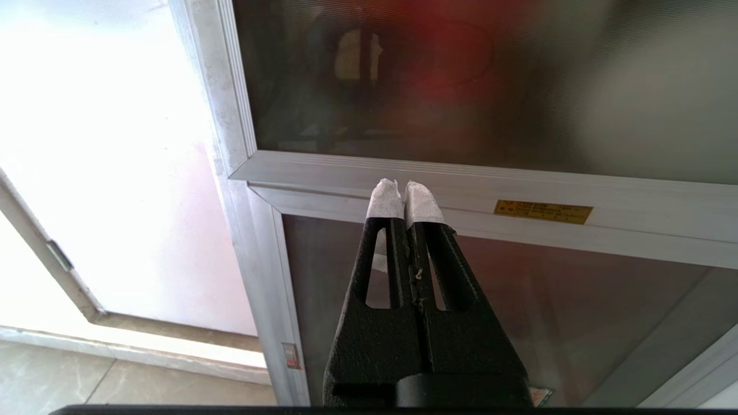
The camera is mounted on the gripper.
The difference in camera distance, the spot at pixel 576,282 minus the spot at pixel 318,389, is -29.0 cm.
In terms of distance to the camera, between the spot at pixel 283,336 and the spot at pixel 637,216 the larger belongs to the spot at pixel 283,336.
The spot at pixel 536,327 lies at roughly 46.9 cm from the camera.
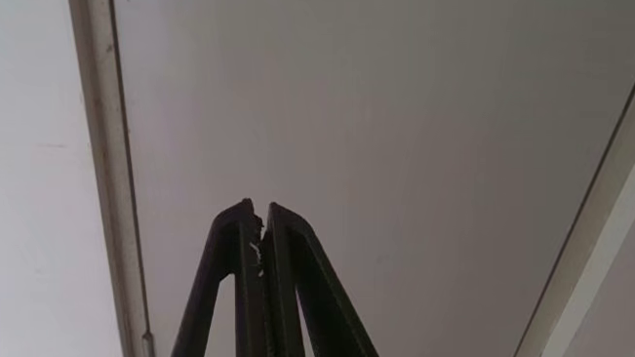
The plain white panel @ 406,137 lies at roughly 70.7 cm from the camera.
